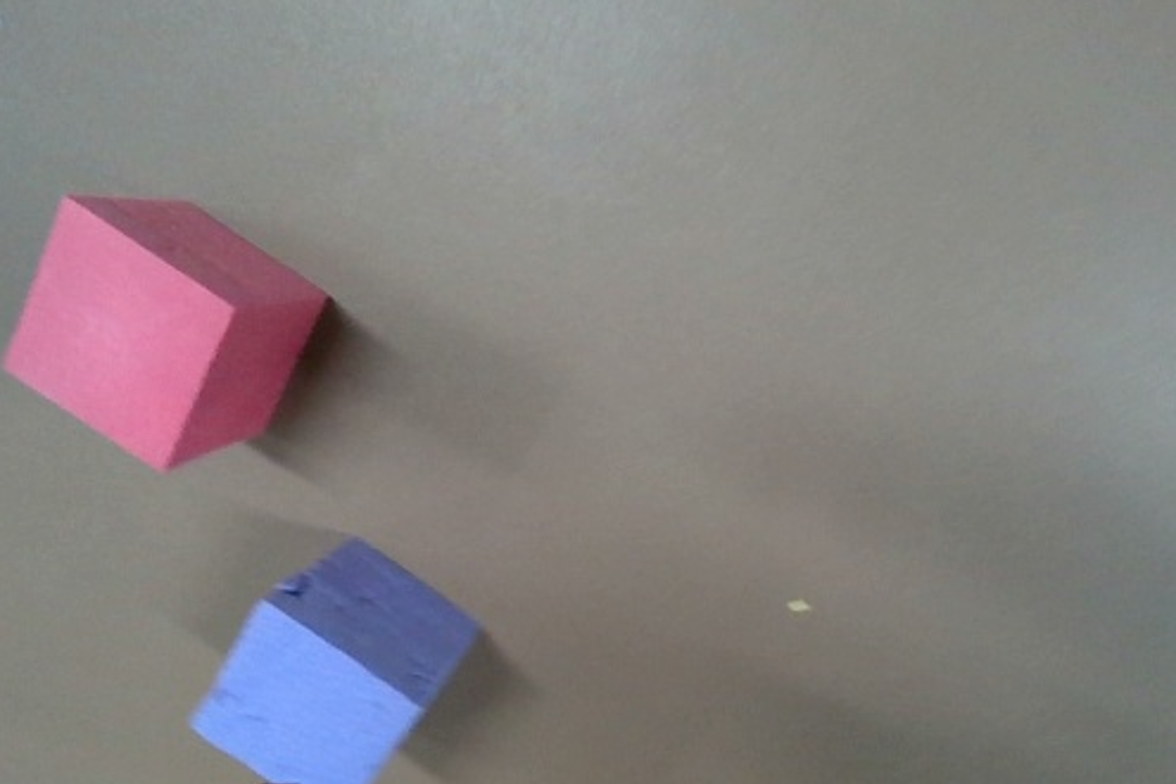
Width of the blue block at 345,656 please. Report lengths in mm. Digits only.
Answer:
61
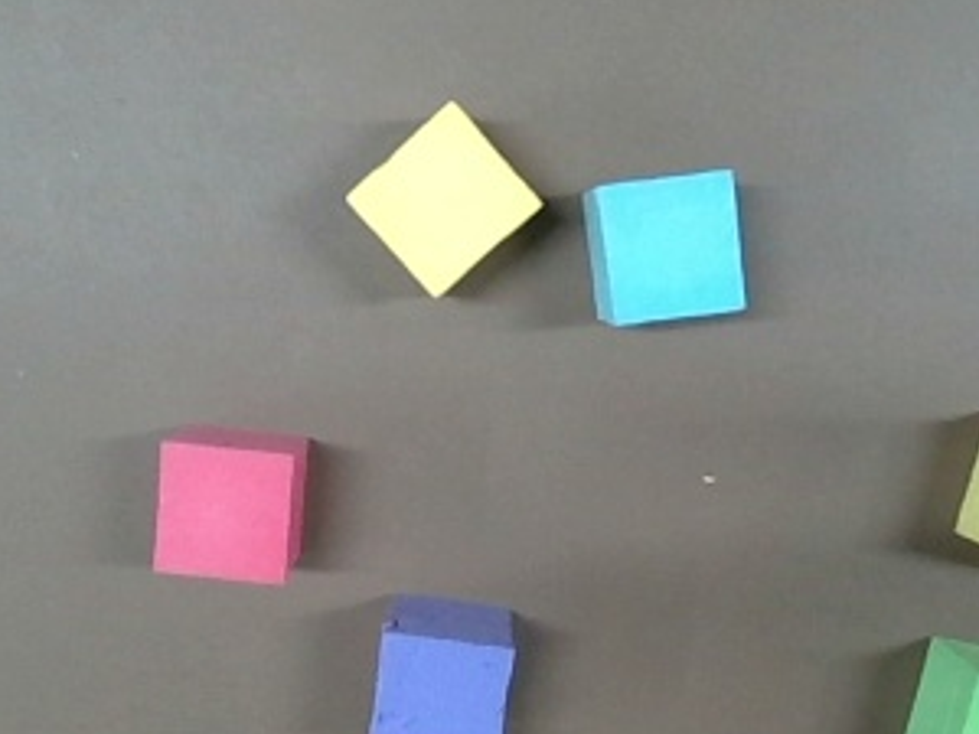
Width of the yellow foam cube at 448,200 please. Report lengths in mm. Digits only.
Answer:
62
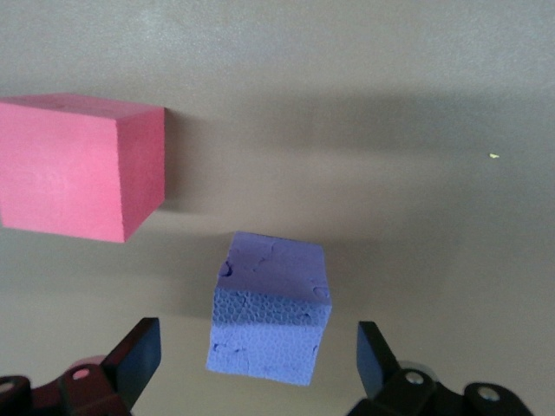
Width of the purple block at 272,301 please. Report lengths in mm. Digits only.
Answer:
59
